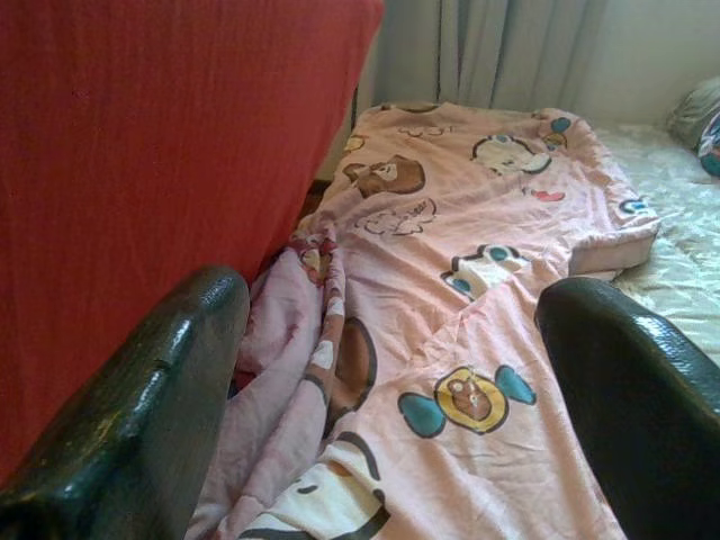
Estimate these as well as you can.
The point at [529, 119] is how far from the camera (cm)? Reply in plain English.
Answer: Looking through the camera, the point at [529, 119] is about 120.0 centimetres away.
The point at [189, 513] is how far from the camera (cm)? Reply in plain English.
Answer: Looking through the camera, the point at [189, 513] is about 7.4 centimetres away.
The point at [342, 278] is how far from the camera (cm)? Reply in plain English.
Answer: Looking through the camera, the point at [342, 278] is about 64.9 centimetres away.
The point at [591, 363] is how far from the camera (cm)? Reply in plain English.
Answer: Looking through the camera, the point at [591, 363] is about 8.1 centimetres away.
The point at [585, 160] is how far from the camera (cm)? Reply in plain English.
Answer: Looking through the camera, the point at [585, 160] is about 104.9 centimetres away.
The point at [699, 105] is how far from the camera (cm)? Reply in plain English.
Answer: Looking through the camera, the point at [699, 105] is about 119.0 centimetres away.
